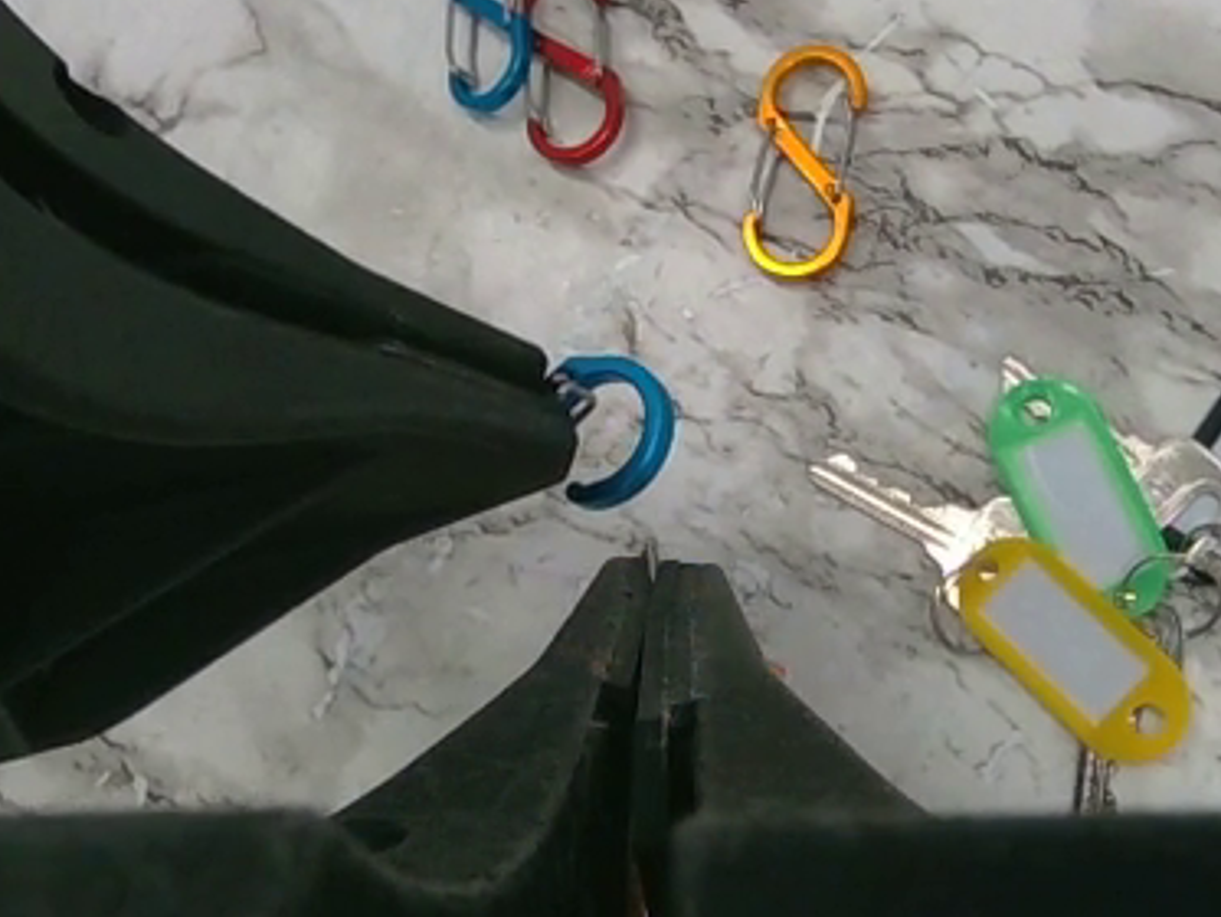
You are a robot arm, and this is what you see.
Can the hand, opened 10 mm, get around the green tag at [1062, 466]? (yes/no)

no

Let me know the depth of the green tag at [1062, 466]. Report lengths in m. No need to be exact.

about 0.24 m

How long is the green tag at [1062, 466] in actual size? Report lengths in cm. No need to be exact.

about 5 cm

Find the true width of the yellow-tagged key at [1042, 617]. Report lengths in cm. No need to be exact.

about 2 cm

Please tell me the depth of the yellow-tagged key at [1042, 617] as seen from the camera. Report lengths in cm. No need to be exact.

about 24 cm

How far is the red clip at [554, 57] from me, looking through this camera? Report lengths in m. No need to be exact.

about 0.28 m

